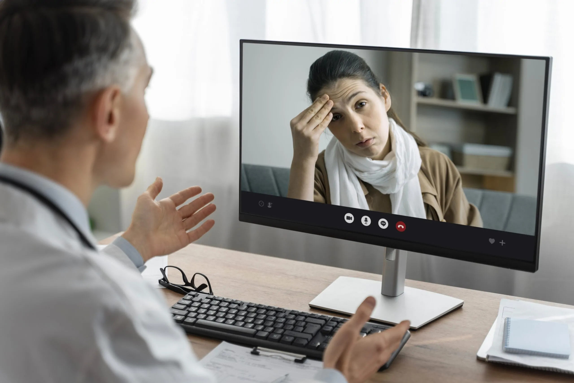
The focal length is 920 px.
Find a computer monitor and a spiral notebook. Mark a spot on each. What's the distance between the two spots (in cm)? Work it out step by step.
Computer monitor: pixel (395, 157), depth ≈ 170.0 cm
Spiral notebook: pixel (536, 338), depth ≈ 161.2 cm
Gap across the image ≈ 39.8 cm
Depth gap = 170.0 - 161.2 = 8.8 cm
Total distance = √(gap across the image² + depth gap²) = √(39.8² + 8.8²) = 40.8 cm
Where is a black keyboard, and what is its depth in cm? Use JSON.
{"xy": [264, 325], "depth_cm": 164.7}
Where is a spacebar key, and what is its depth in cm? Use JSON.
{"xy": [224, 328], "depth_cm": 164.6}
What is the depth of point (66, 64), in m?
1.241
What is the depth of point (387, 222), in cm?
174.1
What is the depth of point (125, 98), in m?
1.321
